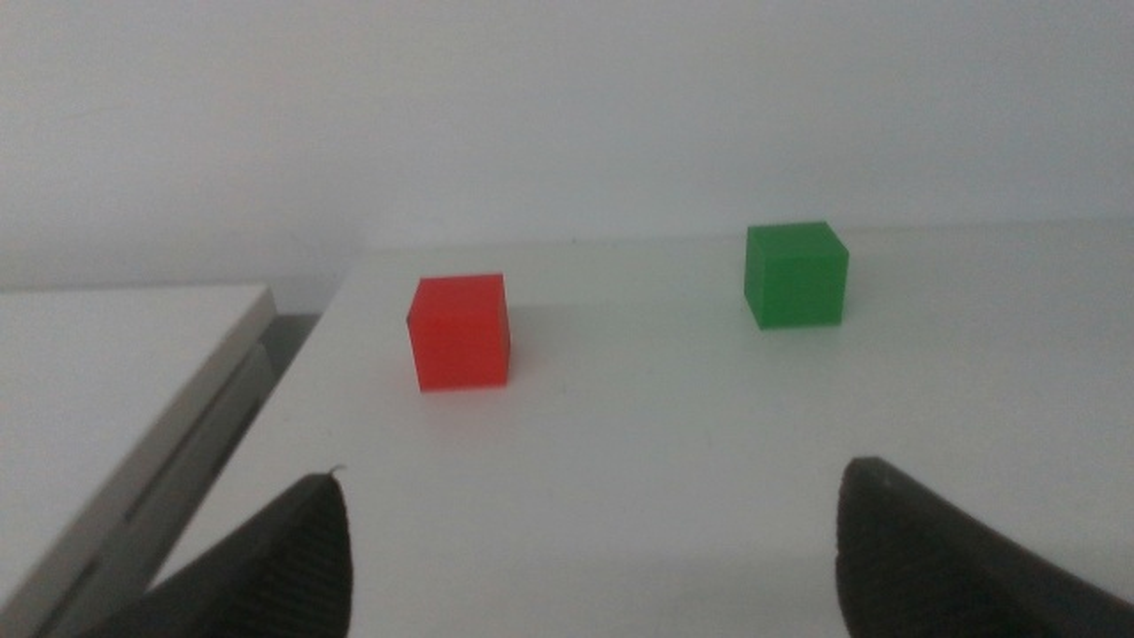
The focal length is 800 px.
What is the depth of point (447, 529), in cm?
36.3
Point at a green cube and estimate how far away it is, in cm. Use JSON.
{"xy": [798, 259], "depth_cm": 47.4}
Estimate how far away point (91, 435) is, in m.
0.43
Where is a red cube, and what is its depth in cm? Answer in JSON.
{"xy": [458, 309], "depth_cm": 44.3}
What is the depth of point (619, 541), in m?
0.35
